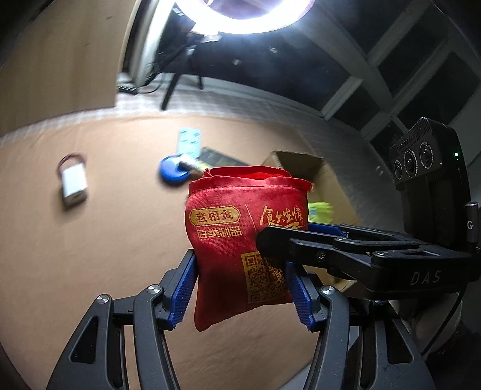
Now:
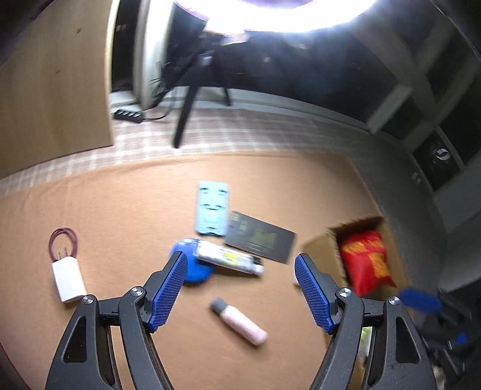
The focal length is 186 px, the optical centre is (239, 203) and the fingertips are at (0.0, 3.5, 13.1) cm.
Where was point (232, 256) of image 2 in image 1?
[204, 164]
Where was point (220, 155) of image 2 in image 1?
[195, 116]
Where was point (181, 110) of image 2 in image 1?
[167, 89]
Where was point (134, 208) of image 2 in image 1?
[131, 141]
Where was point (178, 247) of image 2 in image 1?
[163, 162]
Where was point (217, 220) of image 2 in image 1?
[193, 149]
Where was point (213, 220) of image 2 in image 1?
[189, 148]
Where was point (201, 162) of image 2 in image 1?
[181, 119]
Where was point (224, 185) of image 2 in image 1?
[198, 131]
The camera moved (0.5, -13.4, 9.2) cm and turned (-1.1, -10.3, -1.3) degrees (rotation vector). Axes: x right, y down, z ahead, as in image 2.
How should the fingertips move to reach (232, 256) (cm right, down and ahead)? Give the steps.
Match in image 1: (204, 164)
Lens distortion: small
Corrected for the turn = (204, 164) rotated by (1.1, 10.3, 1.3) degrees = (239, 161)
Disparity in y = 161 - 256 = -95 px
Pixels from centre = 161 - 203 = -42 px
Depth = (focal length * move down - pixels from centre * move ahead) / disparity = (186 * (-13.4) - (-42) * 9.2) / (-95) = (-2492.4 - (-386.4)) / (-95) = -2106 / (-95) = 22.2 cm
Right of the camera = (x - centre x) * depth / focal length = (232 - 239) * 22.2 / 186 = -0.8 cm
Down from the camera = (y - centre y) * depth / focal length = (256 - 203) * 22.2 / 186 = 6.3 cm
Offset = (right, down, depth) - fingertips = (-0.8, 6.3, 22.2) - (0.0, 3.5, 13.1) = (-0.8, 2.8, 9.1) cm
Is that point where the fingertips would close? no
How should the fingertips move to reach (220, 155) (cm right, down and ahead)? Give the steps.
Match in image 1: (195, 116)
Lens distortion: too large to triangulate
Depth by eye: about 31.9 cm
Right of the camera: about -3.4 cm
Down from the camera: about -8.5 cm
Offset = (right, down, depth) - fingertips = (-3.4, -8.5, 31.9) - (0.0, 3.5, 13.1) = (-3.4, -12.0, 18.8) cm
Is that point where the fingertips would close? no
